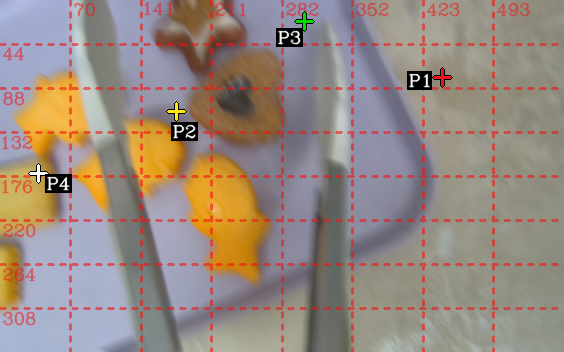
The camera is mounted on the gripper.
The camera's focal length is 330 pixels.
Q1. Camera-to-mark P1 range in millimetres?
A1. The depth is 196 mm.

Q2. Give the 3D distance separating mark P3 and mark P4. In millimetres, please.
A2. approx 173 mm

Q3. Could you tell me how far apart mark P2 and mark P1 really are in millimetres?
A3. I get 147 mm.

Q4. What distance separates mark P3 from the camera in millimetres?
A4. Looks like 205 mm.

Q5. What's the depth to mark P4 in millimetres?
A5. Approximately 182 mm.

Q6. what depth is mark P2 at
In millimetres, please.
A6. 198 mm, roughly.

